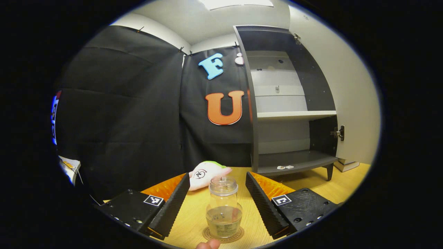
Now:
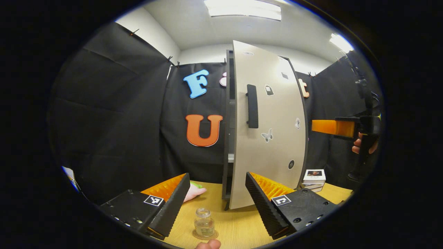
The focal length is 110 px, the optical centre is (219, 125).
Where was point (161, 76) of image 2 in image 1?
[176, 64]
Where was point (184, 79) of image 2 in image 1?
[200, 63]
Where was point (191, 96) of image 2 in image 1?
[209, 77]
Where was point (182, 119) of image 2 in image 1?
[202, 99]
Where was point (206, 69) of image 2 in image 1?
[219, 53]
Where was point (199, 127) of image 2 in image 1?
[220, 105]
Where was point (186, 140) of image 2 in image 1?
[207, 120]
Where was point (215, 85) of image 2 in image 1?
[231, 65]
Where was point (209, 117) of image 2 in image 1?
[229, 93]
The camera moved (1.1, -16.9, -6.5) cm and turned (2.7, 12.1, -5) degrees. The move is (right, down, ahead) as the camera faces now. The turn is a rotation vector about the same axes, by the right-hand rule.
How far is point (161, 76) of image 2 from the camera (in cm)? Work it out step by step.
Same point in image 1: (176, 64)
Lens distortion: too large to triangulate
Estimated depth ~ 92.6 cm
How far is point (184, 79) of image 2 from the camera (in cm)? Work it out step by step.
Same point in image 1: (200, 63)
Lens distortion: too large to triangulate
Estimated depth ~ 104.0 cm
